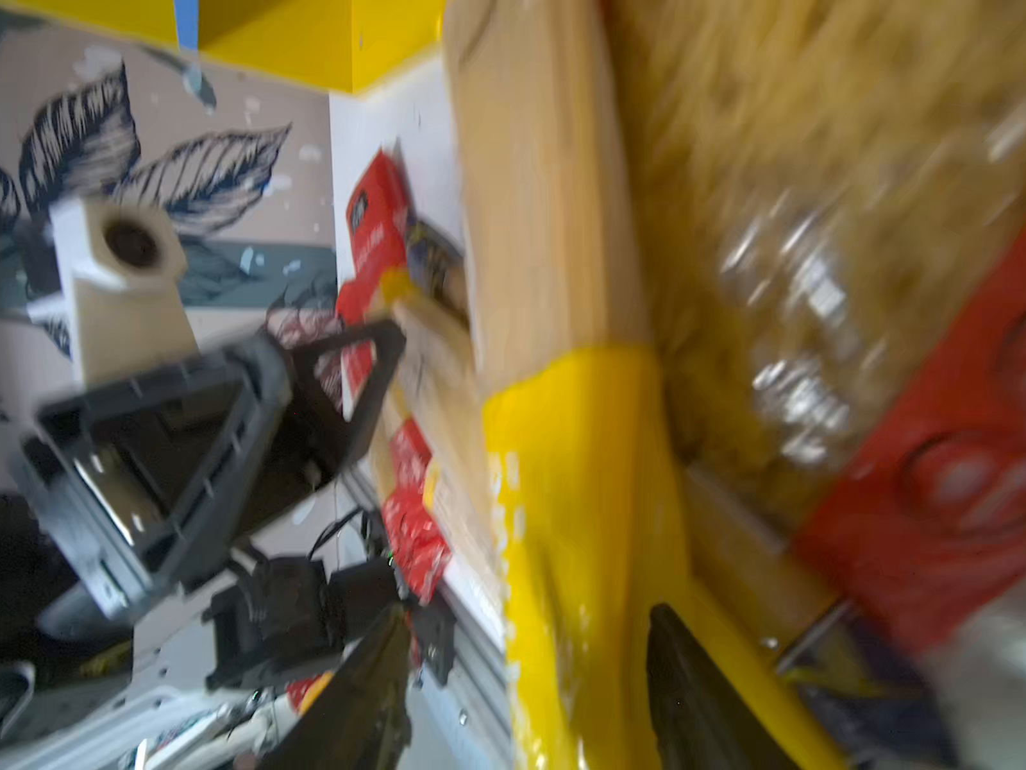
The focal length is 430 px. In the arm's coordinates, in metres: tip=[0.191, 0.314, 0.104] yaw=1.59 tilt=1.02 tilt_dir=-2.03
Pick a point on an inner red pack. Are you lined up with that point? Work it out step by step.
Inner red pack: at (1007, 442)
Spot straight below the gripper: (558, 609)
Error right in the image ≈ 0.063 m
Error up in the image ≈ 0.041 m
Image right, in the arm's axes = (cos(yaw), sin(yaw)) = (cos(1.59), sin(1.59)) = (-0.019, 1.000)
Image up, in the arm's axes = (-sin(yaw), cos(yaw)) = (-1.000, -0.019)
Move = error right * image right + error up * image up = 0.063 * (-0.019, 1.000) + 0.041 * (-1.000, -0.019) = (-0.042, 0.062) m
Goal = tip + move = (0.191, 0.314) + (-0.042, 0.062) = (0.149, 0.376) m
Distance to move = sqrt((-0.042)^2 + 0.062^2) = 0.075 m
Lined up (within 0.02 m)? 0.075 >= 0.02, so no
